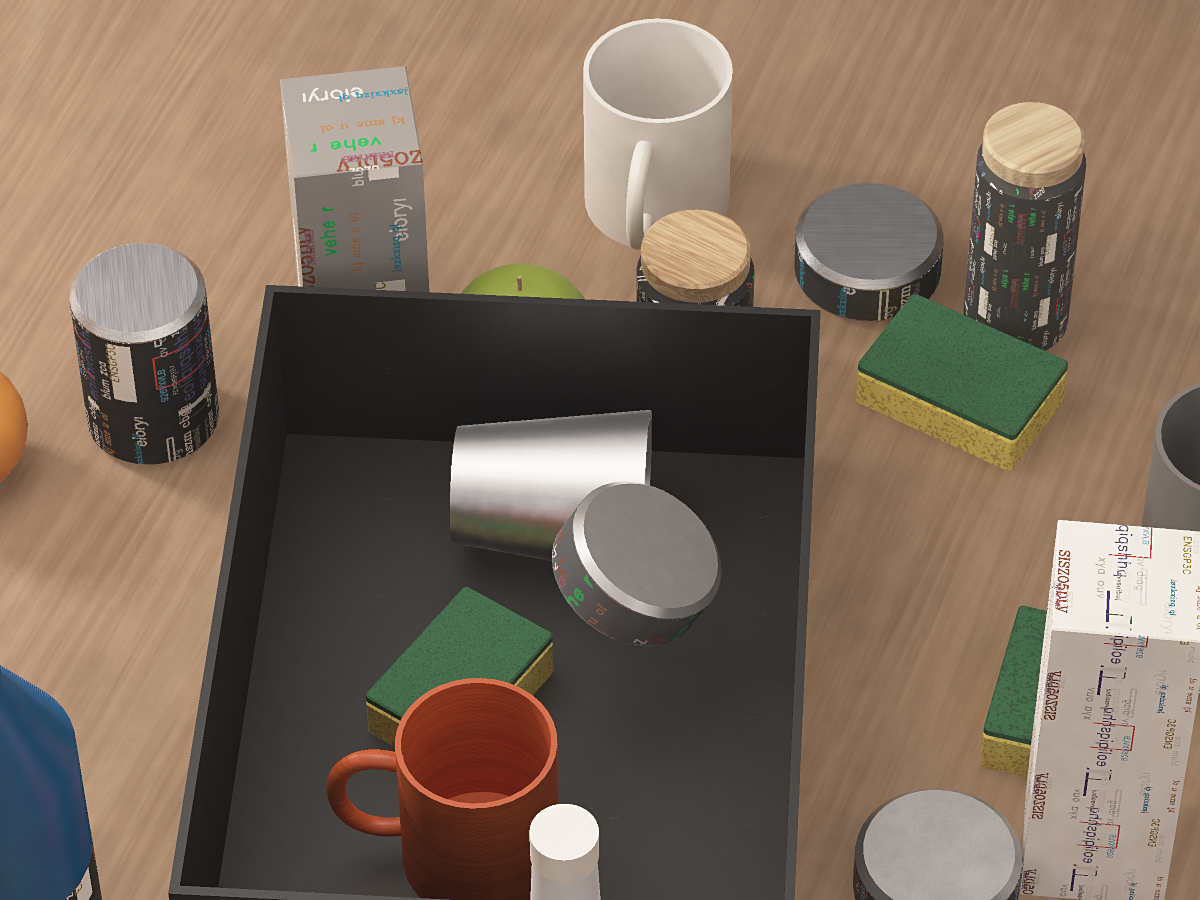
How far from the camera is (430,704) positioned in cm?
214.9

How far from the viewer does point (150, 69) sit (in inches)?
101.74

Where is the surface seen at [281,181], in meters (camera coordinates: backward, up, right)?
(-2.521, 0.159, -0.189)

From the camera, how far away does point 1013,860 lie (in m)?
2.16

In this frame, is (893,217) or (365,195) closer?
(365,195)

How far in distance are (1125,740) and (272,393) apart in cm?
52.4

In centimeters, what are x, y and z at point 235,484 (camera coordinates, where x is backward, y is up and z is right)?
(-221.0, -1.8, -18.9)

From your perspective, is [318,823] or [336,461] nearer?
[318,823]

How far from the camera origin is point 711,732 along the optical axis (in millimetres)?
2250

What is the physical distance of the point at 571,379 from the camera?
233.7 cm

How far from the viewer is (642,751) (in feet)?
7.35

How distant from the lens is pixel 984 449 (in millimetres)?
2367

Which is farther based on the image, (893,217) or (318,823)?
(893,217)

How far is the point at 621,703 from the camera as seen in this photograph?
226.2 cm

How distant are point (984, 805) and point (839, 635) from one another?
0.16 metres

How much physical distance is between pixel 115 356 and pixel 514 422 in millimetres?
219

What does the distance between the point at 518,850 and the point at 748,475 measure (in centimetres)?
32.1
